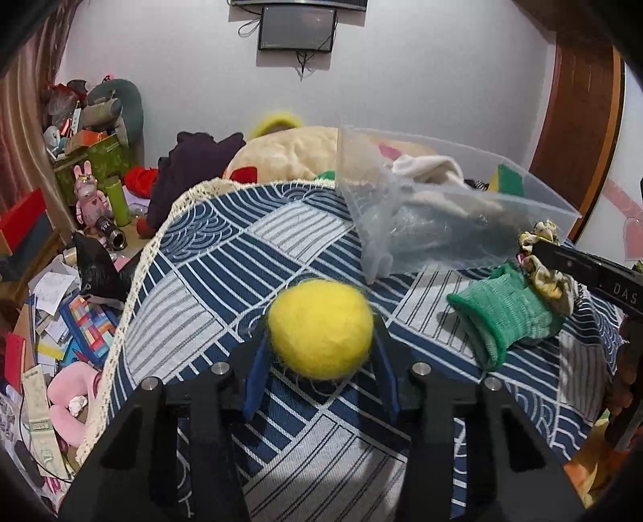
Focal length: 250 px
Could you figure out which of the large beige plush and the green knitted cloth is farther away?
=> large beige plush
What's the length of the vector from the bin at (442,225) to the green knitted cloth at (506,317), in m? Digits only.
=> 0.075
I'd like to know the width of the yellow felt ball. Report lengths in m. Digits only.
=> 0.044
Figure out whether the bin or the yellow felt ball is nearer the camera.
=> yellow felt ball
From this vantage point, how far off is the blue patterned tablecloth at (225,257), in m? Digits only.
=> 0.187
